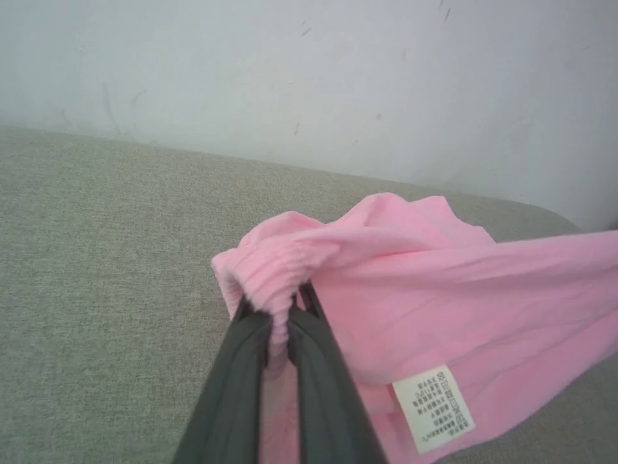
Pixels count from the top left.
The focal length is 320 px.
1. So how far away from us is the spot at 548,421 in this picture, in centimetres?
22.8 centimetres.
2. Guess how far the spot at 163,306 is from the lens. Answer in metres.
0.186 metres.
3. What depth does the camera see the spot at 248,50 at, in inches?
14.9 inches.
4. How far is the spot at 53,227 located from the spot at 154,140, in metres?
0.271 metres.
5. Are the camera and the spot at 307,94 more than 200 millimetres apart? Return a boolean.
True
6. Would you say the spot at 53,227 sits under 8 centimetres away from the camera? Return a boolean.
False
